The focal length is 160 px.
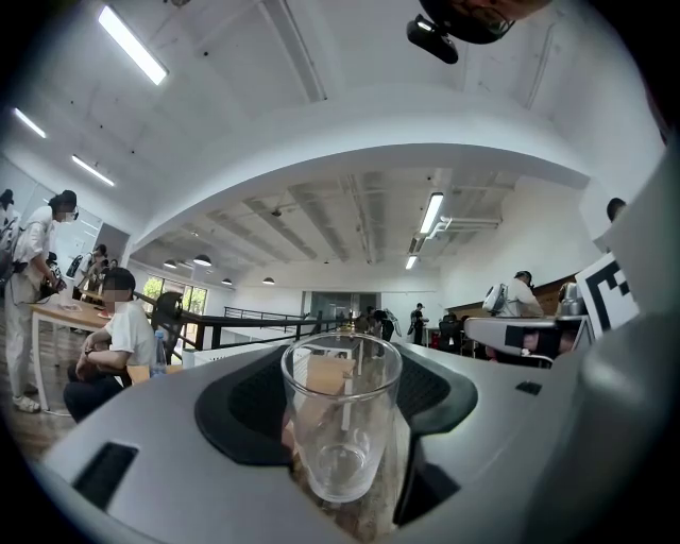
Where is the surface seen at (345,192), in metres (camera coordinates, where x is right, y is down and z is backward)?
(0.139, -1.452, -2.957)

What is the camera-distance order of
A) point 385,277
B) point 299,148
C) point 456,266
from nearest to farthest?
point 299,148, point 456,266, point 385,277

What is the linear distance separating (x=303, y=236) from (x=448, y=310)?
5970mm

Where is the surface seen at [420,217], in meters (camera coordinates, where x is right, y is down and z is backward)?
(1.967, -1.208, -3.539)

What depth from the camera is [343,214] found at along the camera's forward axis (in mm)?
3969

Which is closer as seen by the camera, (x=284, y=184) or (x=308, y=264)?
(x=284, y=184)

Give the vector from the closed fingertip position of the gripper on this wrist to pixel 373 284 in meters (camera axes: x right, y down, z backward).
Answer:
(1.394, 0.633, -6.247)

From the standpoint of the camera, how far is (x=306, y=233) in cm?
519.5

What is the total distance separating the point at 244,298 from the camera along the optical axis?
23.137ft

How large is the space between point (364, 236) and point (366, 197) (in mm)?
1432

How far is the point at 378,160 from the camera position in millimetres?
985

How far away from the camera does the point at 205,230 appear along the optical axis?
4.63 meters

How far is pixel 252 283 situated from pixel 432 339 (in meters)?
8.03

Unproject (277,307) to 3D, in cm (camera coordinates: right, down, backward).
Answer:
(-273.8, 182.2, -685.2)

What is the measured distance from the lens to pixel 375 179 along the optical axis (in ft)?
8.78

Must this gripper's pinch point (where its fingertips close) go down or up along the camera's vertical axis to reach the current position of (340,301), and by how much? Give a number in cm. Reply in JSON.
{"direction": "down", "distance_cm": 137.9}

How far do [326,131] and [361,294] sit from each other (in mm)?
5947

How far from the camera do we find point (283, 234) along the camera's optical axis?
4987 millimetres

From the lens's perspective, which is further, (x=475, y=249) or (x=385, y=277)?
(x=385, y=277)

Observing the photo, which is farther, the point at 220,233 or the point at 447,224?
the point at 220,233

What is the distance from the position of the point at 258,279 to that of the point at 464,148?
812.5cm

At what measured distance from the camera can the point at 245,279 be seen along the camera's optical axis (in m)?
7.27

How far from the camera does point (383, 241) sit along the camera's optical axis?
16.347 feet

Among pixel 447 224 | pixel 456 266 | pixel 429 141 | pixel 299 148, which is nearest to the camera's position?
pixel 429 141

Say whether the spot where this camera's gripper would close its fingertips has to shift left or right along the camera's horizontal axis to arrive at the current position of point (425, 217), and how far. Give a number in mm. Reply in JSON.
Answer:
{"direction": "right", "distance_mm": 1563}

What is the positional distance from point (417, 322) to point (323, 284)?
3.96 metres

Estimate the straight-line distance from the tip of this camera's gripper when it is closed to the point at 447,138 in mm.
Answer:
1332
